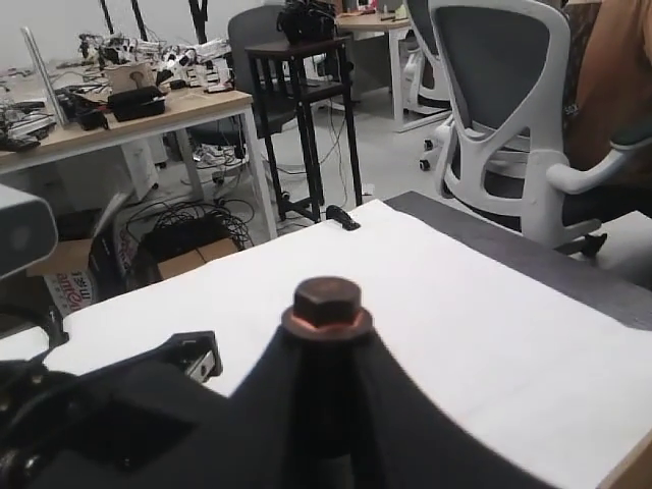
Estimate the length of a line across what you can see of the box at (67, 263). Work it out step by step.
Actual size ≈ 30.3 cm
Endpoints: (38, 275), (114, 245)
Size in the image = √((114 - 38)² + (275 - 245)²) = 82 px
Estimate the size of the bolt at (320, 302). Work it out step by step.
Actual size ≈ 1.4 cm
Endpoints: (294, 302), (361, 302)
Size in the image = 361 - 294 = 67 px
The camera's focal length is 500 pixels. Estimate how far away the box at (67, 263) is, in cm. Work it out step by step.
Depth = focal length × actual size / size in the image = 500 × 30.3 / 82 = 184.8 cm
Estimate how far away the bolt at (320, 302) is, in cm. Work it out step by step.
Depth = focal length × actual size / size in the image = 500 × 1.4 / 67 = 10.4 cm
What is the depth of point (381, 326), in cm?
52.4
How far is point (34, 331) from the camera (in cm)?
60.4
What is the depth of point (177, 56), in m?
1.833
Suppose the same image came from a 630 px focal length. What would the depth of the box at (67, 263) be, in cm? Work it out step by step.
Depth = focal length × actual size / size in the image = 630 × 30.3 / 82 = 232.8 cm
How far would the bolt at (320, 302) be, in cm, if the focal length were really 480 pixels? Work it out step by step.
Depth = focal length × actual size / size in the image = 480 × 1.4 / 67 = 10.0 cm
